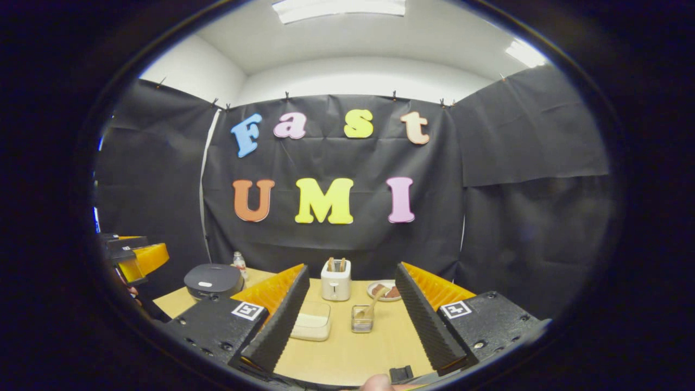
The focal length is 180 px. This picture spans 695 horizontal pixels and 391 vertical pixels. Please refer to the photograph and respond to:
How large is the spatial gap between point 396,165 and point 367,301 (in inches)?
36.23

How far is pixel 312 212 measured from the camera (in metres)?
1.090

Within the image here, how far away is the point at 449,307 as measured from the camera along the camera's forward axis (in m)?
0.062

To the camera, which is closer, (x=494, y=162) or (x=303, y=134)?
(x=494, y=162)

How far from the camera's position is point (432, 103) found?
3.723 ft

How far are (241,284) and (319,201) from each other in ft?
2.431

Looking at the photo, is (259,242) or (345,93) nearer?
(259,242)

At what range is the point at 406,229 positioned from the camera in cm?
107.2

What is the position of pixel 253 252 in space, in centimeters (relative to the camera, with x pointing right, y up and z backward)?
(-64.6, -41.6, -101.0)

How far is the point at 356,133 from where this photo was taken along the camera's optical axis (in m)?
1.111

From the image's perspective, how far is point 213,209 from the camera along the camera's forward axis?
3.223 ft

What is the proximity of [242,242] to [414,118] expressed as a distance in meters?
1.590

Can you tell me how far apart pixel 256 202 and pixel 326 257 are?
61.7cm

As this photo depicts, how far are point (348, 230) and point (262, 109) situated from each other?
121.9 centimetres

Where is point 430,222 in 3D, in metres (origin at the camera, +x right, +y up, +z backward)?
(0.546, -0.179, -1.068)

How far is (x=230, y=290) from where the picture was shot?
372 mm

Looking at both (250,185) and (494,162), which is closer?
(494,162)

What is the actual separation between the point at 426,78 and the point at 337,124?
1.191 meters

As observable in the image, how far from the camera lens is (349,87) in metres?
1.162

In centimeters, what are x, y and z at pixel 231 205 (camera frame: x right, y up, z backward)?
(-81.1, -5.4, -101.8)

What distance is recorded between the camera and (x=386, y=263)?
3.463 ft
